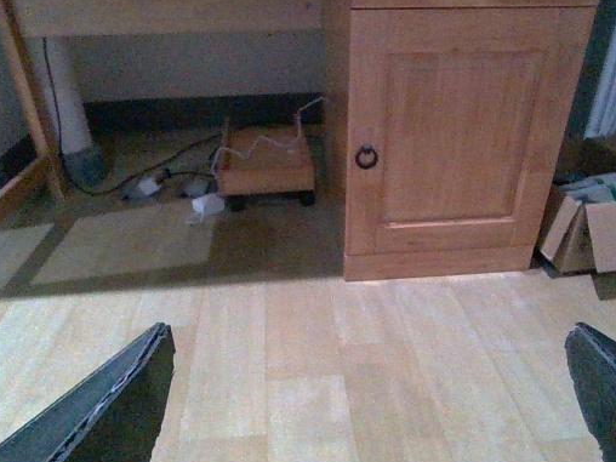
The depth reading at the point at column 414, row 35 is 0.805 m.
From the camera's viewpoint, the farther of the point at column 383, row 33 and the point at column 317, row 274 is the point at column 317, row 274.
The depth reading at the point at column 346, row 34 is 0.835 m.
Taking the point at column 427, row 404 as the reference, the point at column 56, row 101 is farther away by 0.622 m.
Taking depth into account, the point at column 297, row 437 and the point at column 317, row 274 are 0.388 m apart.
